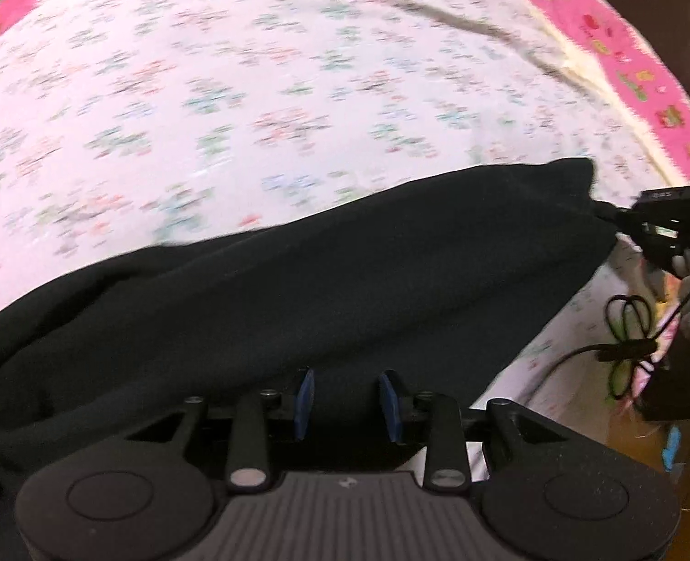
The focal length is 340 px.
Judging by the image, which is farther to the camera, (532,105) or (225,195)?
(532,105)

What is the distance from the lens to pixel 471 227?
0.173 meters

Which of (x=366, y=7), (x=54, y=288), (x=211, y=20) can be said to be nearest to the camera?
(x=54, y=288)

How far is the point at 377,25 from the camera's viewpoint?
0.292 m

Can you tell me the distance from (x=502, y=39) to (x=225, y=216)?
48.8 centimetres

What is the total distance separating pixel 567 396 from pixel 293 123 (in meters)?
0.276

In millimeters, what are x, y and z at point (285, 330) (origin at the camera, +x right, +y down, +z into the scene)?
(-25, 21, 143)

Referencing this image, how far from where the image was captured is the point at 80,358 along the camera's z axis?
11.9 centimetres

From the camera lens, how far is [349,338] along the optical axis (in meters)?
0.146

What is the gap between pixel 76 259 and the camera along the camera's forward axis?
0.143 metres

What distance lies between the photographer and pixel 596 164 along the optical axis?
1.082 feet

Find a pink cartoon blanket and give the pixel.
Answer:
(640,72)

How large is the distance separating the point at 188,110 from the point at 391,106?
15.3 cm

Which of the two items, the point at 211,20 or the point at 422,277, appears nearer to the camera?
the point at 422,277

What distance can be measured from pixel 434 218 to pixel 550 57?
553mm

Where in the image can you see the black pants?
(298, 291)

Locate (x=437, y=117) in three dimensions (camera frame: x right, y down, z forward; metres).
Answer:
(0.077, -0.138, 0.256)

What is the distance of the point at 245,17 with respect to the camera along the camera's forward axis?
9.44 inches

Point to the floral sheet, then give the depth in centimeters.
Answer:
(253, 95), 20.8 centimeters

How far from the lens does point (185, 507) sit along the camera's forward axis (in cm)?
4.5
